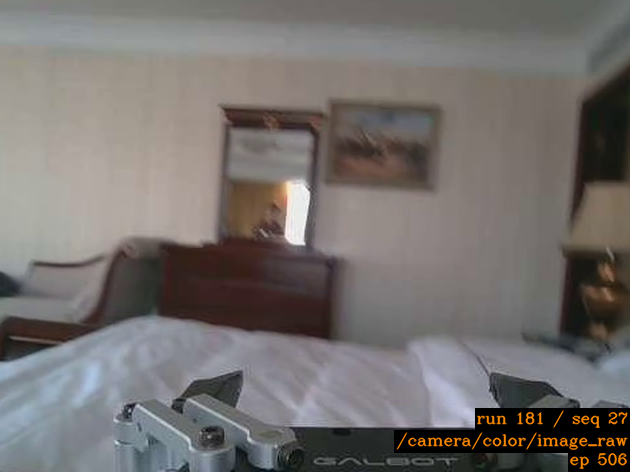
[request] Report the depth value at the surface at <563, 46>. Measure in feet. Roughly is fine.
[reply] ~12 ft
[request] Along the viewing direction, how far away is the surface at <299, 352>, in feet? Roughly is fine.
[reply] ~5 ft
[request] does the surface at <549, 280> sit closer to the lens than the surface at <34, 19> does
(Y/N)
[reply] Y
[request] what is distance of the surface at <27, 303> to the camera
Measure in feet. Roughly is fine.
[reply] ~11 ft
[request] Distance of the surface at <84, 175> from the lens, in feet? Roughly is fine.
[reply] ~13 ft
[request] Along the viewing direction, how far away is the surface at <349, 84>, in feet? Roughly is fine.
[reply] ~12 ft
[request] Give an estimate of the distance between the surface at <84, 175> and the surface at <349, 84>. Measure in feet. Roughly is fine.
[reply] ~7 ft
